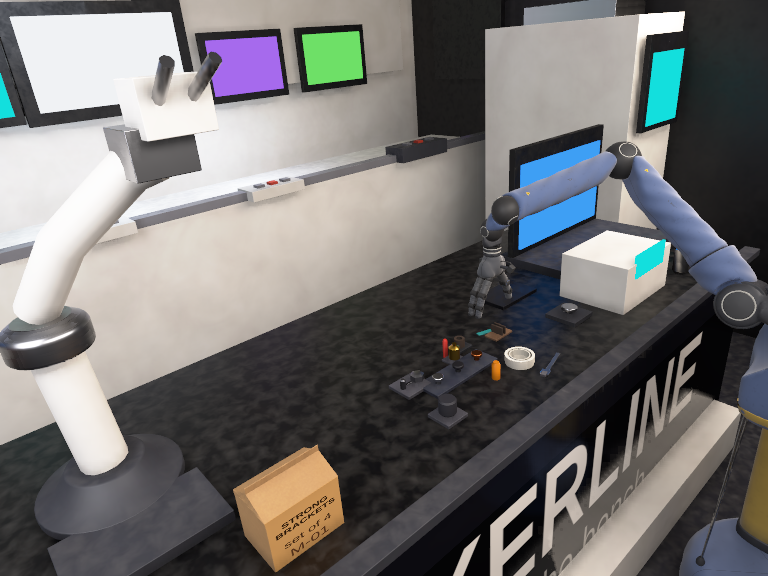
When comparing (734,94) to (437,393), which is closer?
(437,393)

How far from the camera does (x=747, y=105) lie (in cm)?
313.6

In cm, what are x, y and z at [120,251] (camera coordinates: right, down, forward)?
(-133.3, -18.5, 275.2)

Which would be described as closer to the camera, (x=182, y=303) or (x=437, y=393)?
(x=437, y=393)

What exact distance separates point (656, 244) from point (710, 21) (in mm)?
1987

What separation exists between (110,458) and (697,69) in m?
3.641

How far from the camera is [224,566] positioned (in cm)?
112.6

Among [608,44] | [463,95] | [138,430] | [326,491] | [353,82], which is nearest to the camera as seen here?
[326,491]

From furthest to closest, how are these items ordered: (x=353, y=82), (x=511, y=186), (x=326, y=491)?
(x=353, y=82) → (x=511, y=186) → (x=326, y=491)

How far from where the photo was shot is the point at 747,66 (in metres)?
3.076

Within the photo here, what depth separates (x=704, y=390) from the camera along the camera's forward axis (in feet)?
8.123

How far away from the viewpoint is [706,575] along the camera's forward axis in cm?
183.3

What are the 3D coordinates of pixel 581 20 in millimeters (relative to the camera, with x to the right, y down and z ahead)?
(1096, -1484, 3018)

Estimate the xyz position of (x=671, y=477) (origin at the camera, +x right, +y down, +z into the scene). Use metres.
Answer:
(1.167, 0.769, 2.207)

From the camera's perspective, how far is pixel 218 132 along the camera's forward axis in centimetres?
388.8

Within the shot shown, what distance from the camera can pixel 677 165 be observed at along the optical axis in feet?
11.569

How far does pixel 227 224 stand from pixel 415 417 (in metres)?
1.993

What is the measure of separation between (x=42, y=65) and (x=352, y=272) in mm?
2156

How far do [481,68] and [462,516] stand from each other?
384.9 centimetres

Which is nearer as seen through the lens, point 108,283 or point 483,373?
point 483,373

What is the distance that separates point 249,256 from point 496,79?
1957 millimetres

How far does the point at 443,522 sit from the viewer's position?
1.262 meters

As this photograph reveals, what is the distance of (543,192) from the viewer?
1660 millimetres
